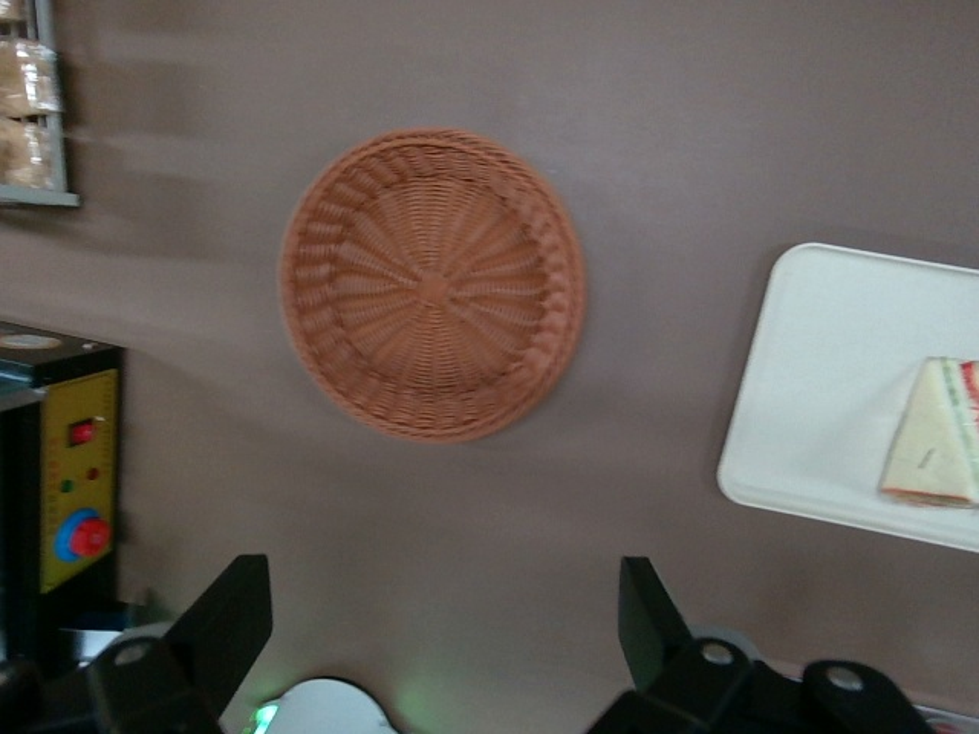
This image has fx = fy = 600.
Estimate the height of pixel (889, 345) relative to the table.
Pixel (889, 345) is 0 mm above the table.
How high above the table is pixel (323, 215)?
Relative to the table, the height of pixel (323, 215) is 42 mm.
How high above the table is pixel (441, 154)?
Relative to the table, the height of pixel (441, 154) is 43 mm.
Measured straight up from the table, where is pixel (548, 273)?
Measured up from the table, pixel (548, 273) is at 28 mm.
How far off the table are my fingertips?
To bring its tips level with the table, the hand must descend 457 mm.
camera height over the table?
The camera is 604 mm above the table.
